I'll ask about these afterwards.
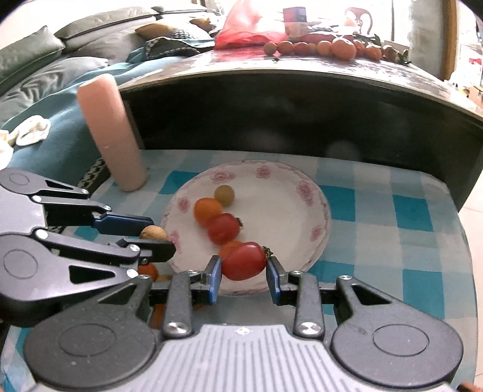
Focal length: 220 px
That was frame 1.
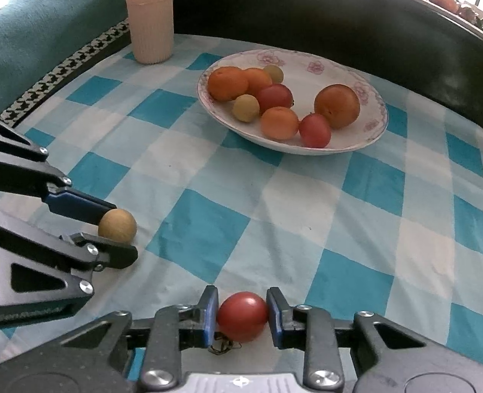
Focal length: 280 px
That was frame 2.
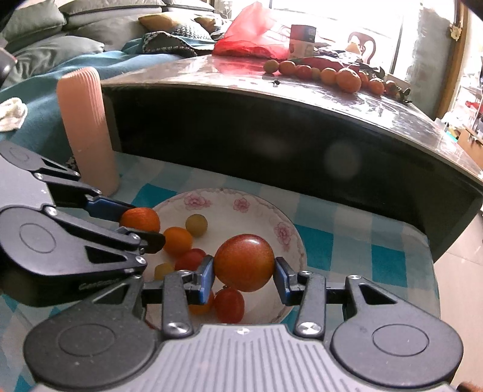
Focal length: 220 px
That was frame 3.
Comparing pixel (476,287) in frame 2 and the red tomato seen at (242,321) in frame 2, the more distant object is pixel (476,287) in frame 2.
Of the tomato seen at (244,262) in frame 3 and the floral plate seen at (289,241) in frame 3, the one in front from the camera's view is the tomato.
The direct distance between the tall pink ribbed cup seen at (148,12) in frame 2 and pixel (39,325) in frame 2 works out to 340 mm.
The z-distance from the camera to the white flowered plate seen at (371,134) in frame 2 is 221 mm.
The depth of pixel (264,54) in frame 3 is 552 mm.
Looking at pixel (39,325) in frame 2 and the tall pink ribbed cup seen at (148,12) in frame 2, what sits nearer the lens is pixel (39,325) in frame 2.
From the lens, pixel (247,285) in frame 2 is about 168 mm away.
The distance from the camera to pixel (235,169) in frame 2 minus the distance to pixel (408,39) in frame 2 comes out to -41 mm.
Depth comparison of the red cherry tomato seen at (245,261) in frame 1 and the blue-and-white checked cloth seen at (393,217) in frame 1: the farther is the blue-and-white checked cloth.
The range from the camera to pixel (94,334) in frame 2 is 72 mm.
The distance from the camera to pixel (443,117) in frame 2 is 293 mm.
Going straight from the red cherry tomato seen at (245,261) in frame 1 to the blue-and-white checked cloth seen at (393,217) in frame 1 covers 208 mm.
